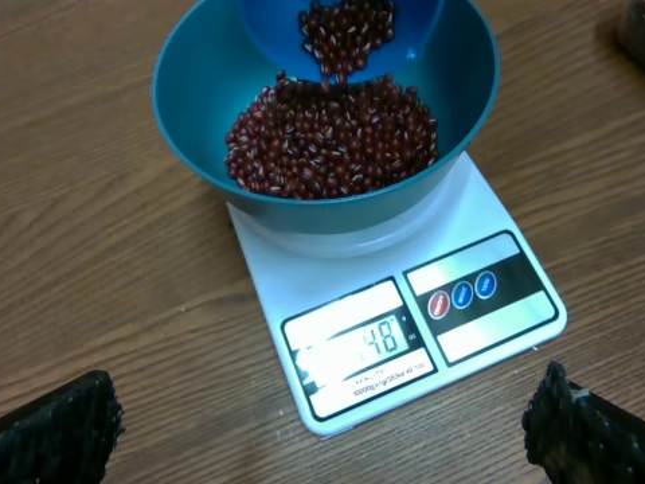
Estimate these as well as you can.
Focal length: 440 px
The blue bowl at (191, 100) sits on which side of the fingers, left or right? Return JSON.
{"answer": "left"}

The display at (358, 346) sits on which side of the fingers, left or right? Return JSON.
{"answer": "right"}

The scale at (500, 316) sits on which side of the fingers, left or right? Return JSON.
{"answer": "right"}

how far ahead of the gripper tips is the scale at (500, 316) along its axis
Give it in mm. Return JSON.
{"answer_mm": 121}

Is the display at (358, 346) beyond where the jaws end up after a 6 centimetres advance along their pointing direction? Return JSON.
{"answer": true}

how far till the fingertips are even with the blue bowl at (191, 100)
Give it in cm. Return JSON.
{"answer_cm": 17.9}

